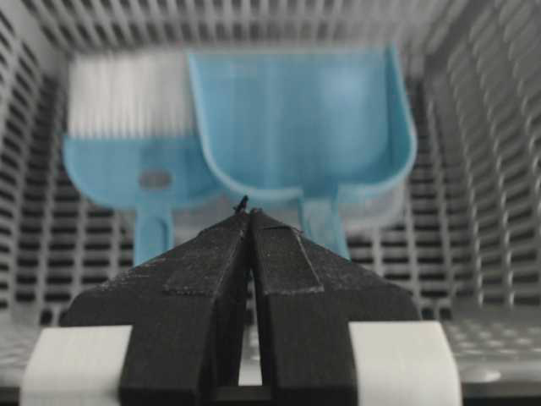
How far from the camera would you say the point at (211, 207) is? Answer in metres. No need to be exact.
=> 0.38 m
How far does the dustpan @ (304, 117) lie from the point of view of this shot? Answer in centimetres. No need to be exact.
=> 41 cm
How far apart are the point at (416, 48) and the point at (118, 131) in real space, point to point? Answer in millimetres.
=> 291 mm
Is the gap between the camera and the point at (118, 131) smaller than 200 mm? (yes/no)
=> no
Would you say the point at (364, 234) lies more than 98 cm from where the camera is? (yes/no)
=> no
